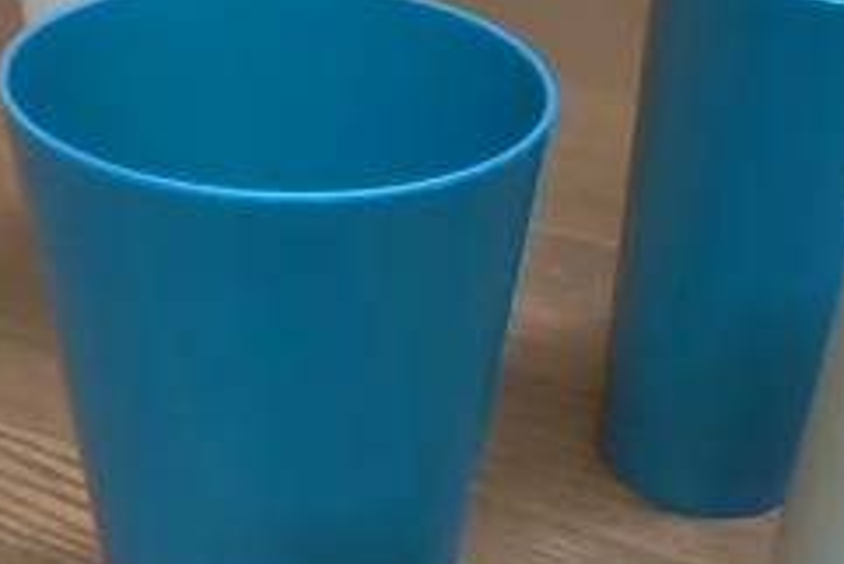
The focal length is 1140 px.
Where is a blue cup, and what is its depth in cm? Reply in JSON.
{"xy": [281, 127], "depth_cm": 23.6}
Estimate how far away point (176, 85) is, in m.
0.22
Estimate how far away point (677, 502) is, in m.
0.35
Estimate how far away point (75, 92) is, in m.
0.20
